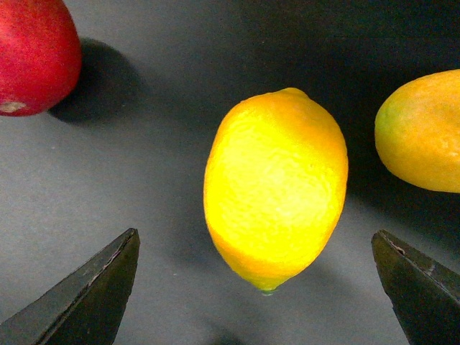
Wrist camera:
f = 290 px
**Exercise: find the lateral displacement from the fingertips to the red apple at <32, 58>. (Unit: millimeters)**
left: 104 mm

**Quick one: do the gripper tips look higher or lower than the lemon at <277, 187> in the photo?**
lower

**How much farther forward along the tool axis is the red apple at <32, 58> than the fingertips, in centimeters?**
7.2 cm

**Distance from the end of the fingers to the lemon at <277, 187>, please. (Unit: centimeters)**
2.1 cm

